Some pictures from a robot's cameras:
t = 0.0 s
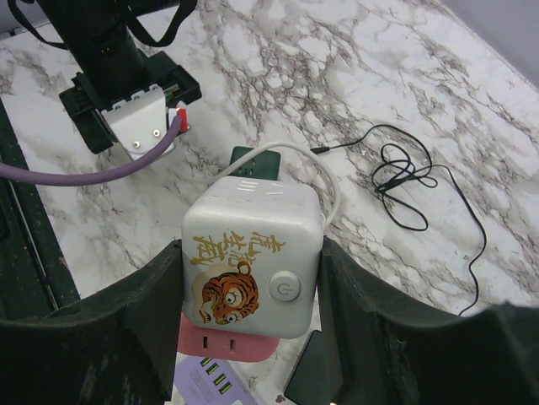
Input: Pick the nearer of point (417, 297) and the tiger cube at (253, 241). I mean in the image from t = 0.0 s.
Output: tiger cube at (253, 241)
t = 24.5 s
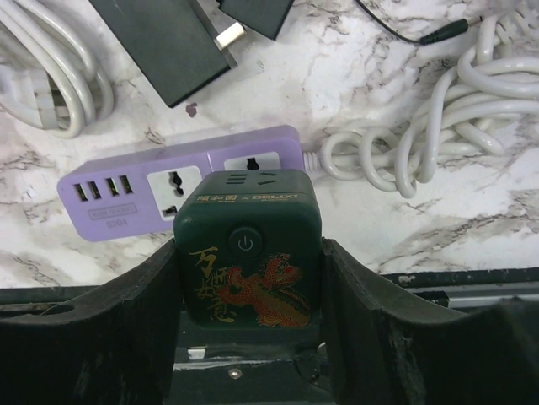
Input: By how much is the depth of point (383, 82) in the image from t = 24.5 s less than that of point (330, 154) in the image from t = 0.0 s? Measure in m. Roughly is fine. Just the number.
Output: 0.25
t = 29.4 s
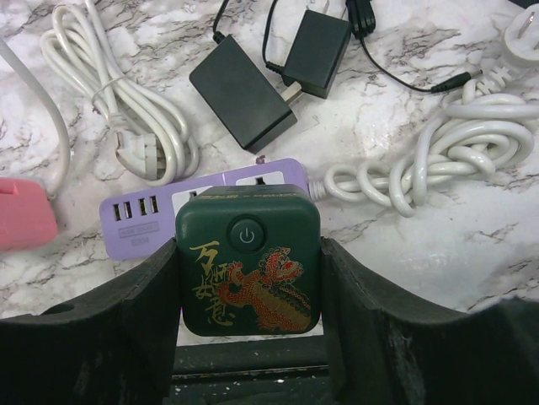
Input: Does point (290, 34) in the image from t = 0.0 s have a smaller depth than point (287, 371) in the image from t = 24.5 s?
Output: No.
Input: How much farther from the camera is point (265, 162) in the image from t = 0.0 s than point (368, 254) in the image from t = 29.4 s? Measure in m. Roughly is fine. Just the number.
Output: 0.14
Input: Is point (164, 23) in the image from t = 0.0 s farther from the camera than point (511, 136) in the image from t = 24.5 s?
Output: Yes.
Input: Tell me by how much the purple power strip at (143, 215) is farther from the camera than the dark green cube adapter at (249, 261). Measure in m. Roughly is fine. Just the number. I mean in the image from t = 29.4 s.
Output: 0.12
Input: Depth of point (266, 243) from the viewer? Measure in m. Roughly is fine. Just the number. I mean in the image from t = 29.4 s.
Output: 0.12
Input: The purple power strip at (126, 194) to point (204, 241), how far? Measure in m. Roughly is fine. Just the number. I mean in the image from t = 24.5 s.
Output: 0.11
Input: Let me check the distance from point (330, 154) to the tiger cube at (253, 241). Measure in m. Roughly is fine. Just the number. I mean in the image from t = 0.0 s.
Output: 0.35
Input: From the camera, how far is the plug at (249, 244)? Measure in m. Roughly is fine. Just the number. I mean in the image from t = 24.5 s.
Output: 0.12
